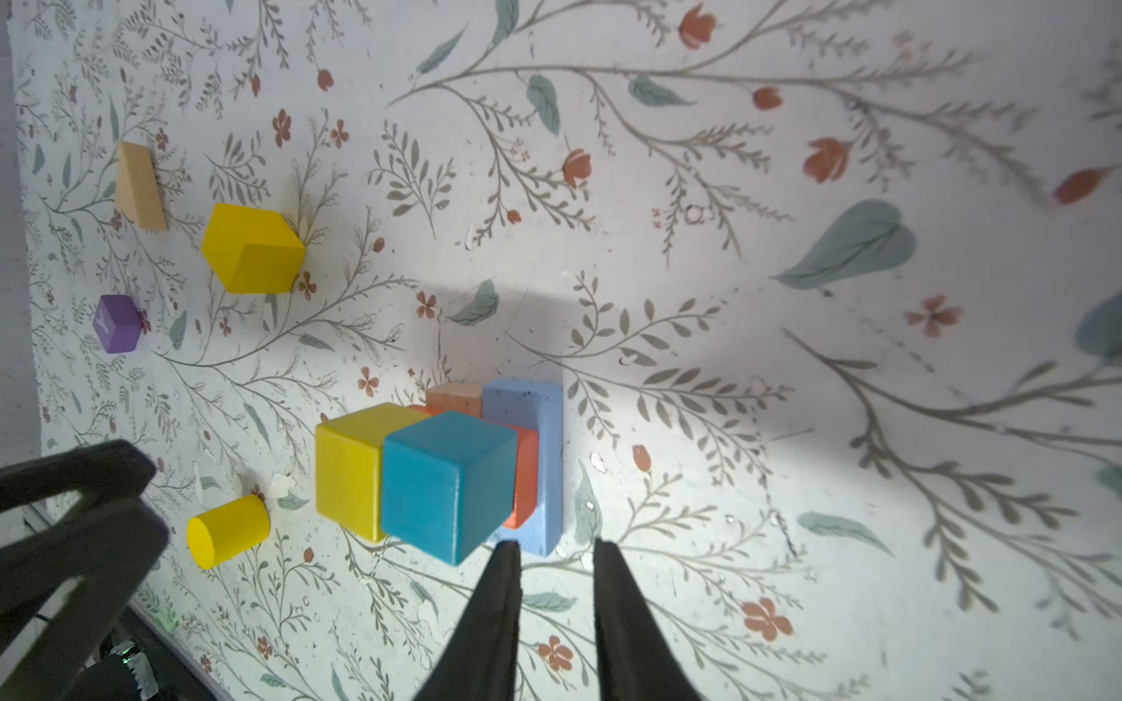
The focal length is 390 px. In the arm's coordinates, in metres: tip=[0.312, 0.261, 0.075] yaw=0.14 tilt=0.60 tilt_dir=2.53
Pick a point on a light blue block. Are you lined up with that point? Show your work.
Light blue block: pixel (450, 458)
Going straight down, the gripper lands at: (623, 473)
Error right in the image ≈ -0.031 m
Error up in the image ≈ 0.019 m
Image right, in the arm's axes = (cos(yaw), sin(yaw)) = (cos(0.14), sin(0.14)) = (0.990, 0.140)
Image up, in the arm's axes = (-sin(yaw), cos(yaw)) = (-0.140, 0.990)
Move = error right · image right + error up · image up = -0.031 · (0.990, 0.140) + 0.019 · (-0.140, 0.990) = (-0.033, 0.014) m
Target = tip + move = (0.312, 0.261) + (-0.033, 0.014) = (0.279, 0.275) m
Distance to move = √((-0.033)² + 0.014²) = 0.036 m
Lined up (within 0.02 m)? 0.036 ≥ 0.02, so no
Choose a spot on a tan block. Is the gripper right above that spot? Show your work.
Tan block: pixel (457, 395)
Going straight down, the gripper lands at: (623, 473)
Error right in the image ≈ -0.064 m
Error up in the image ≈ 0.024 m
Image right, in the arm's axes = (cos(yaw), sin(yaw)) = (cos(0.14), sin(0.14)) = (0.990, 0.140)
Image up, in the arm's axes = (-sin(yaw), cos(yaw)) = (-0.140, 0.990)
Move = error right · image right + error up · image up = -0.064 · (0.990, 0.140) + 0.024 · (-0.140, 0.990) = (-0.067, 0.015) m
Target = tip + move = (0.312, 0.261) + (-0.067, 0.015) = (0.245, 0.276) m
Distance to move = √((-0.067)² + 0.015²) = 0.069 m
Lined up (within 0.02 m)? 0.069 ≥ 0.02, so no
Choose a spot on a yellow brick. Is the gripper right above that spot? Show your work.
Yellow brick: pixel (251, 244)
Going straight down, the gripper lands at: (623, 473)
Error right in the image ≈ -0.174 m
Error up in the image ≈ 0.086 m
Image right, in the arm's axes = (cos(yaw), sin(yaw)) = (cos(0.14), sin(0.14)) = (0.990, 0.140)
Image up, in the arm's axes = (-sin(yaw), cos(yaw)) = (-0.140, 0.990)
Move = error right · image right + error up · image up = -0.174 · (0.990, 0.140) + 0.086 · (-0.140, 0.990) = (-0.184, 0.061) m
Target = tip + move = (0.312, 0.261) + (-0.184, 0.061) = (0.128, 0.322) m
Distance to move = √((-0.184)² + 0.061²) = 0.194 m
Lined up (within 0.02 m)? 0.194 ≥ 0.02, so no
